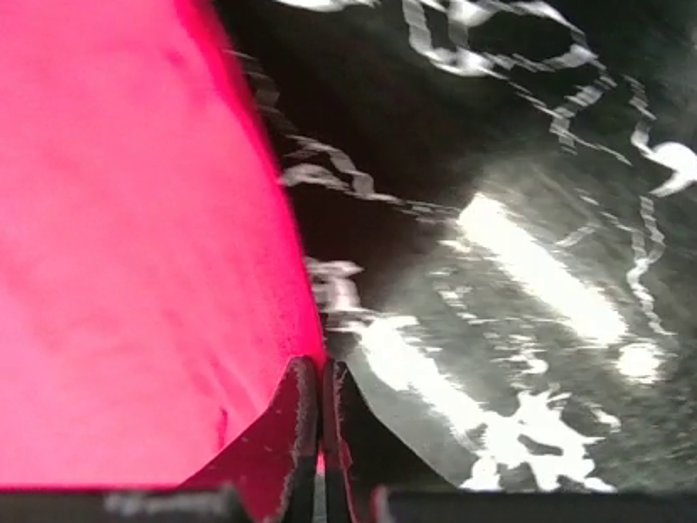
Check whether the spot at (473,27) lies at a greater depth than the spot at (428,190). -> No
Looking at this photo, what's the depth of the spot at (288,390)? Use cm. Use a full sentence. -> The range from the camera to the spot at (288,390) is 11.8 cm.
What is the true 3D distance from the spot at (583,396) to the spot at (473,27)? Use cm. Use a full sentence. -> The spot at (583,396) and the spot at (473,27) sit about 11.5 cm from each other.
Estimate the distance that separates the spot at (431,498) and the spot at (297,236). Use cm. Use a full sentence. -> The spot at (297,236) lies at a distance from the spot at (431,498) of about 18.5 cm.
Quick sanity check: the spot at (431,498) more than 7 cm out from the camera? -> No
